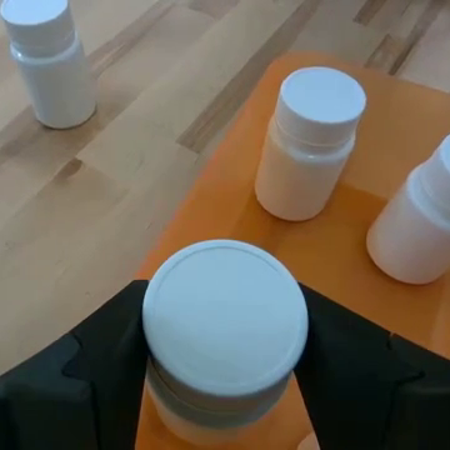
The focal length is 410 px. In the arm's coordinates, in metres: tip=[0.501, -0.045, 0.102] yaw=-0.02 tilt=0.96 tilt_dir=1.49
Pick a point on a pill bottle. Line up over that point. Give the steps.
Pill bottle: at (224, 328)
Going straight down, the gripper lands at: (218, 299)
Offset right in the picture ≈ -0.003 m
Offset up in the picture ≈ -0.016 m
Picture right, in the arm's axes = (cos(yaw), sin(yaw)) = (cos(-0.02), sin(-0.02)) = (1.000, -0.020)
Picture up, in the arm's axes = (-sin(yaw), cos(yaw)) = (0.020, 1.000)
Move = offset right * picture right + offset up * picture up = -0.003 * (1.000, -0.020) + (-0.016) * (0.020, 1.000) = (-0.003, -0.016) m
Target = tip + move = (0.501, -0.045) + (-0.003, -0.016) = (0.498, -0.061) m
Length of the move = sqrt((-0.003)^2 + (-0.016)^2) = 0.016 m
Lined up before moving (within 0.02 m)? 0.016 < 0.02, so yes
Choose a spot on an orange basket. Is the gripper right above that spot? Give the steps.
Orange basket: at (208, 214)
Going straight down, the gripper lands at: (218, 299)
Offset right in the picture ≈ 0.010 m (measured parallel to the ground, though from here the point appears left of the landing spot)
Offset up in the picture ≈ 0.089 m
Picture right, in the arm's axes = (cos(yaw), sin(yaw)) = (cos(-0.02), sin(-0.02)) = (1.000, -0.020)
Picture up, in the arm's axes = (-sin(yaw), cos(yaw)) = (0.020, 1.000)
Move = offset right * picture right + offset up * picture up = 0.010 * (1.000, -0.020) + 0.089 * (0.020, 1.000) = (0.012, 0.089) m
Target = tip + move = (0.501, -0.045) + (0.012, 0.089) = (0.513, 0.044) m
Length of the move = sqrt(0.012^2 + 0.089^2) = 0.090 m
Lined up (within 0.02 m)? 0.090 >= 0.02, so no
